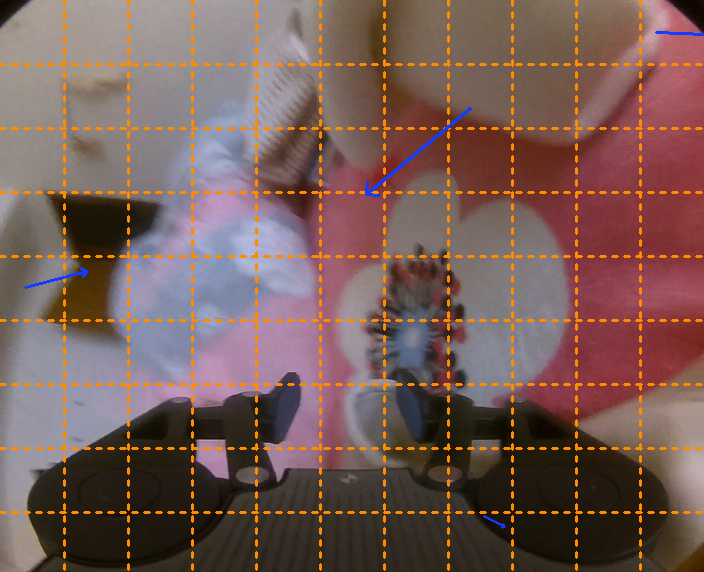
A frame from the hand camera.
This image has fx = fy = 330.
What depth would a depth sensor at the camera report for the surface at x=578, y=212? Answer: The z-distance from the camera to the surface at x=578, y=212 is 4.3in.
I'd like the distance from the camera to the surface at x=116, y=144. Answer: In this image, the depth of the surface at x=116, y=144 is roughly 48.0in.
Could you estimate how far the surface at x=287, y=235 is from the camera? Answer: The depth of the surface at x=287, y=235 is 18.0in.
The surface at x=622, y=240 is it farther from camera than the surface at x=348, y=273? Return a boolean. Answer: False
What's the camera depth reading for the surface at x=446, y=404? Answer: The surface at x=446, y=404 has a depth from the camera of 3.5in.
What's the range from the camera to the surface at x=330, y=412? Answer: In camera coordinates, the surface at x=330, y=412 has a depth of 13.5in.
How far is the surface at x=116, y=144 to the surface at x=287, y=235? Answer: The surface at x=116, y=144 and the surface at x=287, y=235 sit about 60.7in from each other.
